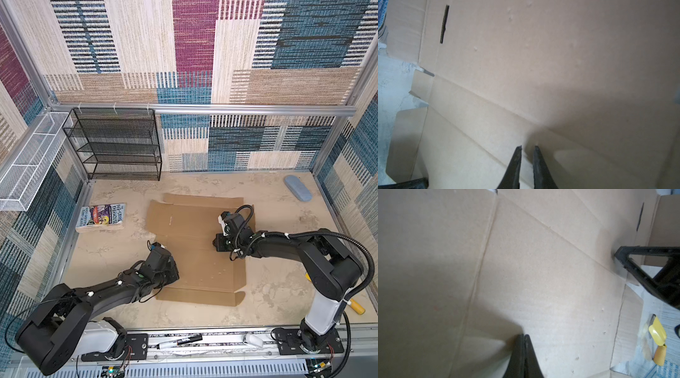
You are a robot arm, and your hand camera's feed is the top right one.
the cardboard near column 541, row 65 offset from gripper (L/R):
1.4 cm right
the cardboard near column 541, row 65 camera depth:
9.6 cm
wrist image vertical delta from the tool axis to the cardboard near column 541, row 65:
6.5 cm up
